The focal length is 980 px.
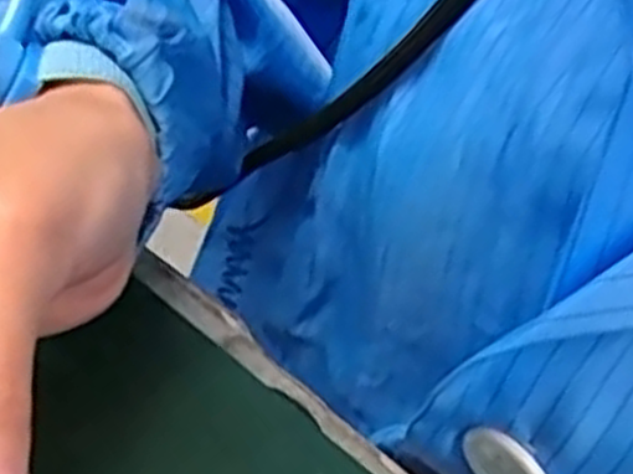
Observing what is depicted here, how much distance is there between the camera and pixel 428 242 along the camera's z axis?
0.221 m

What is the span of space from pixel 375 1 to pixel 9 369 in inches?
5.32

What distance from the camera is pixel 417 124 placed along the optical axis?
0.226 meters

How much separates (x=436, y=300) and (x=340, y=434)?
0.038 meters

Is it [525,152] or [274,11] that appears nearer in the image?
[525,152]

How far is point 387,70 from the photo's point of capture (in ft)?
0.773

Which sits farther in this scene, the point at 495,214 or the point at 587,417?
the point at 495,214

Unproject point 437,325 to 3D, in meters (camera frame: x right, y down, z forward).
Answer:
(0.027, 0.020, 0.227)

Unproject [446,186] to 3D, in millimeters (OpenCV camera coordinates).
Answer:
(27, -10, 212)

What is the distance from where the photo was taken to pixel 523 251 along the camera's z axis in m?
0.198

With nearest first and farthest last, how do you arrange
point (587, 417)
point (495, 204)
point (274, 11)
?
point (587, 417)
point (495, 204)
point (274, 11)

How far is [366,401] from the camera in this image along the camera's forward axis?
10.25 inches

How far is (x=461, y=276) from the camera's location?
214 mm

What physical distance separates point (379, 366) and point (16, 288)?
116 millimetres

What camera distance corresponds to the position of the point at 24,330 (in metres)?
0.160

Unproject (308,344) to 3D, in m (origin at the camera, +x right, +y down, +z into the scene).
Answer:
(-0.002, 0.031, 0.282)

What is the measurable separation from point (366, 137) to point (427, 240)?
37 millimetres

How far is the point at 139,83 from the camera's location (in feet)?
0.733

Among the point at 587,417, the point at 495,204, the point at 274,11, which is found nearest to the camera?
the point at 587,417

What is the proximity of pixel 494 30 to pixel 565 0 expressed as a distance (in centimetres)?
2.0

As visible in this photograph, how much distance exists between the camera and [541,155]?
187mm

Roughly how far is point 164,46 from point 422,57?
59 millimetres

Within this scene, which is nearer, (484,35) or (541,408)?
(541,408)
